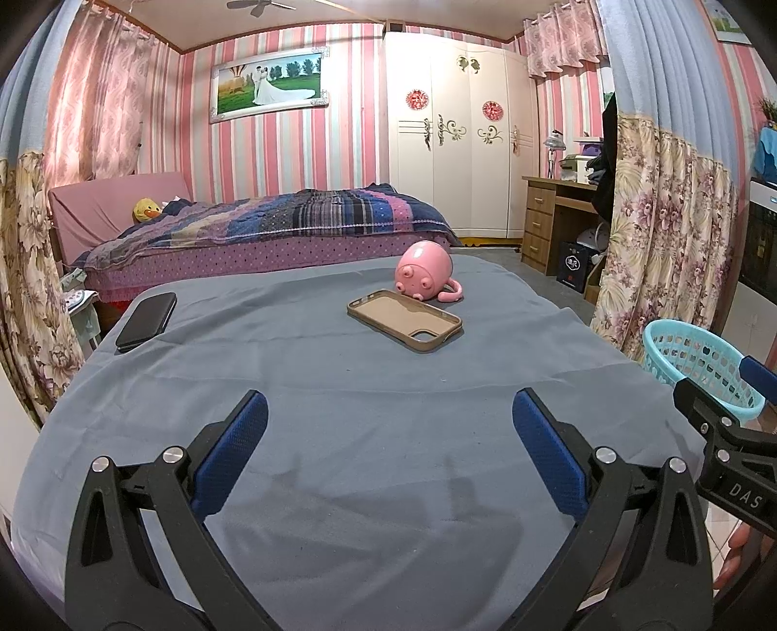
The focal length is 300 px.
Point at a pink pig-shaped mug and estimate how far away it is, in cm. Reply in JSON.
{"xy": [424, 273], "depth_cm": 40.5}
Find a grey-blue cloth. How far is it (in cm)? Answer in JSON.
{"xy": [340, 413], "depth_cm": 23.3}
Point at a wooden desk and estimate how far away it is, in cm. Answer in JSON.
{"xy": [554, 214], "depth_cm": 186.3}
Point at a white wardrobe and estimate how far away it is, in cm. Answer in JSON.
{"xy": [457, 146], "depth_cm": 241.8}
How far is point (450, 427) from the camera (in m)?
0.216
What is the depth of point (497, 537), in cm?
13.0
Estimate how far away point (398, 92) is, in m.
2.144
